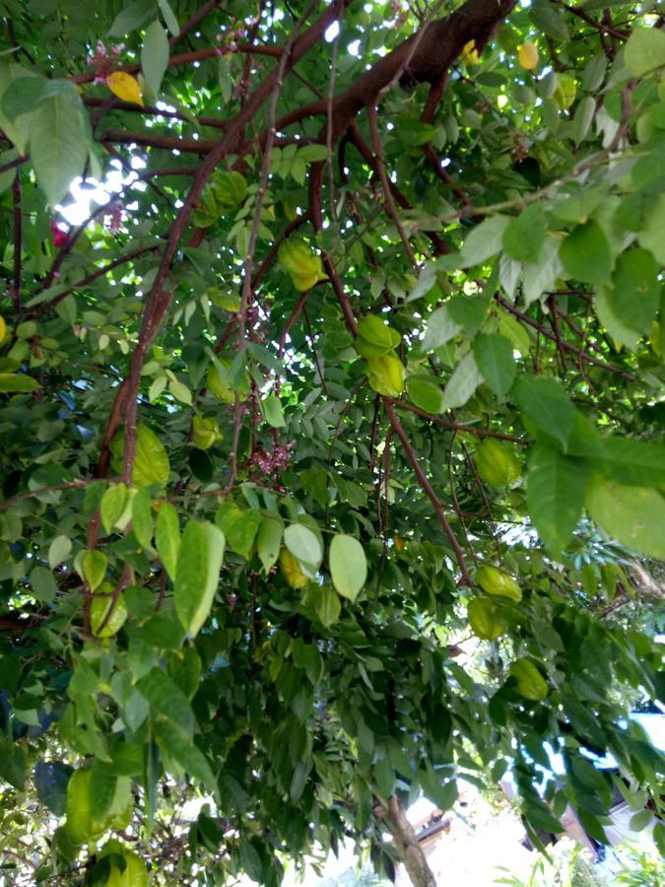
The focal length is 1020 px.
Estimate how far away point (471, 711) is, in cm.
157.3
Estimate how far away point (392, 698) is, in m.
1.664
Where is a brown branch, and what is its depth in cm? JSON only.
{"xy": [184, 59], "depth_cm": 133.0}
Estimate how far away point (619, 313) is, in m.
0.834
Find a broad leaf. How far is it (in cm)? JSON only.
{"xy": [197, 574], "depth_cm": 85.0}
